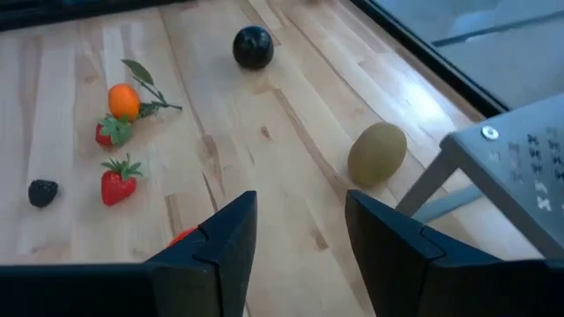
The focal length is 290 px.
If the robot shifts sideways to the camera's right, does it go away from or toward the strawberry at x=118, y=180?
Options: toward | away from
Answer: away from
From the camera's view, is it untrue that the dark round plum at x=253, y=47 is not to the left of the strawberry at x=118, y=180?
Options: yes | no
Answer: no
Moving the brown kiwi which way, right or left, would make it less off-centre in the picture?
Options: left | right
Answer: left
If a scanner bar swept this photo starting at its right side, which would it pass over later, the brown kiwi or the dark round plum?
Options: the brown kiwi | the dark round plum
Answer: the dark round plum
